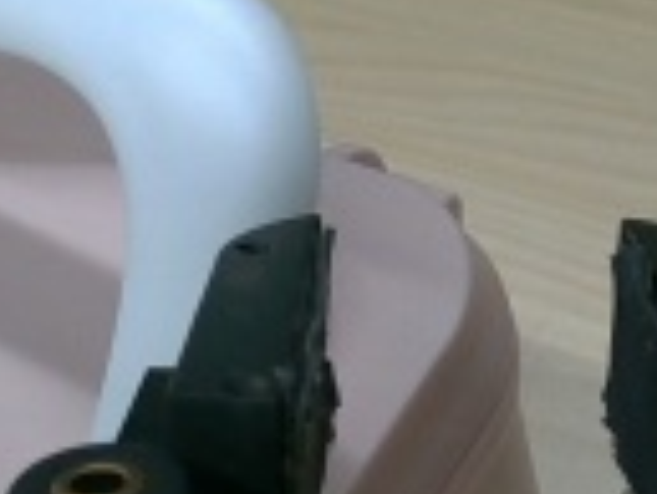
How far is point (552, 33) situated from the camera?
40.1 cm

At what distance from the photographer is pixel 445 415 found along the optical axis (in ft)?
0.503

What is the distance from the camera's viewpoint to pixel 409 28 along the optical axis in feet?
1.387

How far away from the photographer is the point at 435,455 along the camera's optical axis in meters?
0.153

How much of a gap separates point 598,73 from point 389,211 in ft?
0.756

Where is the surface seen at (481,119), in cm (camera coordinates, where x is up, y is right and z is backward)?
(4.4, 5.3, -38.2)

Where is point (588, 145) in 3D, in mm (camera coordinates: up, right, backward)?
(34, 86, -362)

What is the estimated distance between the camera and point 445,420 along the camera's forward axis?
0.504ft

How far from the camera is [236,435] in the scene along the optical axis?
0.074 m

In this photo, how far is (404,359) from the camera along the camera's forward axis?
151 mm

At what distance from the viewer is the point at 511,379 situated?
167mm

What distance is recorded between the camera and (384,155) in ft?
1.256

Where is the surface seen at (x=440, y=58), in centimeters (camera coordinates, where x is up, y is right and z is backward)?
(7.0, 4.2, -40.8)
